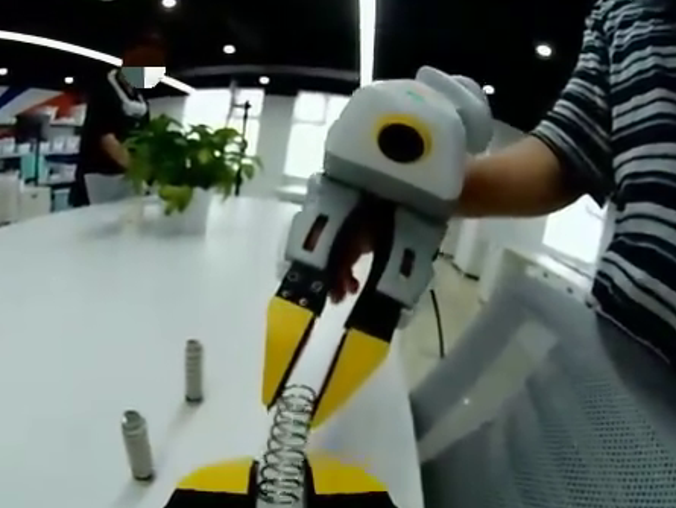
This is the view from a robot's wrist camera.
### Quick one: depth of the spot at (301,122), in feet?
Close to 15.6 feet.

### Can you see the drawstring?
No.

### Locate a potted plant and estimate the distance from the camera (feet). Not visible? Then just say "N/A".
(187,160), 2.5 feet

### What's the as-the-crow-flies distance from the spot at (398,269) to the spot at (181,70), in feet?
Looks like 18.3 feet.

